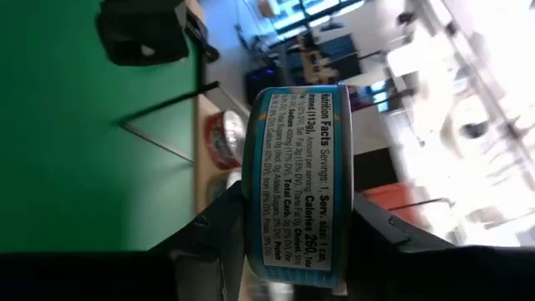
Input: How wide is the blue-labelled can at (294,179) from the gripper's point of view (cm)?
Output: around 3.3 cm
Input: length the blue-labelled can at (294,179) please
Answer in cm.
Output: around 6.8 cm
